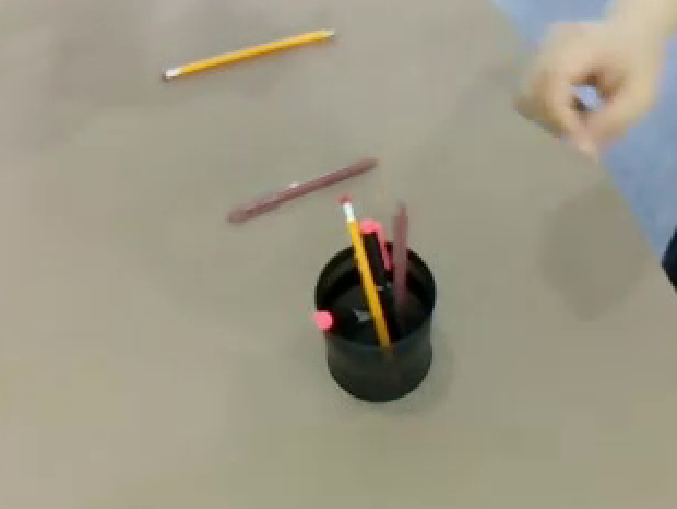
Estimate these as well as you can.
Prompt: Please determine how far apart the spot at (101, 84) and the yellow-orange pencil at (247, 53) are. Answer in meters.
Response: About 0.158 m, straight-line.

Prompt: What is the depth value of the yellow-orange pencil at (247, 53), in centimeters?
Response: About 79.9 cm from the camera.

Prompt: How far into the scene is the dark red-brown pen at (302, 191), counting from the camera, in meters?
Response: I'd estimate 0.703 m.

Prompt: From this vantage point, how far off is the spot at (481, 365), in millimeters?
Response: The depth is 605 mm.

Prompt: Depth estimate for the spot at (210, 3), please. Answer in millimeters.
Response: Its depth is about 857 mm.

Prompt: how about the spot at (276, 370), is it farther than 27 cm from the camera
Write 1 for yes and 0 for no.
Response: 1

